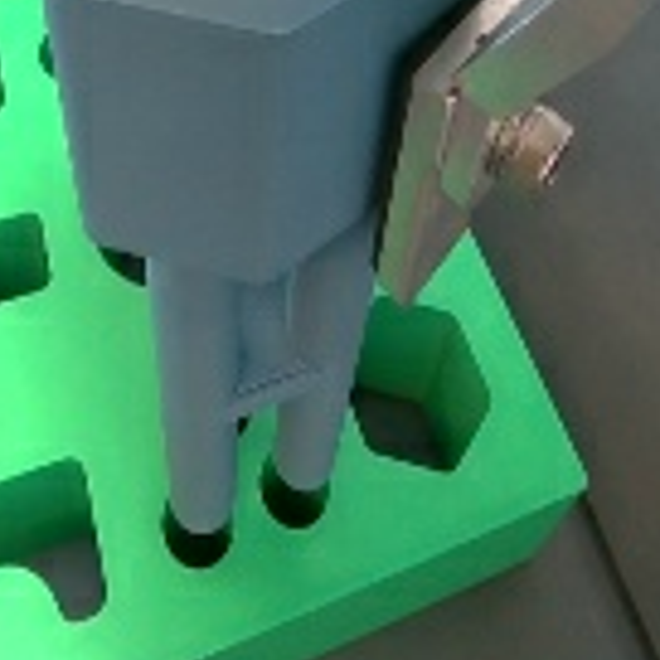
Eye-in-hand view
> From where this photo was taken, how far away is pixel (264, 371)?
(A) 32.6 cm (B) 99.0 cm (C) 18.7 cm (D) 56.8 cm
C
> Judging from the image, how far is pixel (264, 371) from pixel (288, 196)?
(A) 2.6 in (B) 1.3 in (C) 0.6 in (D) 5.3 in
A
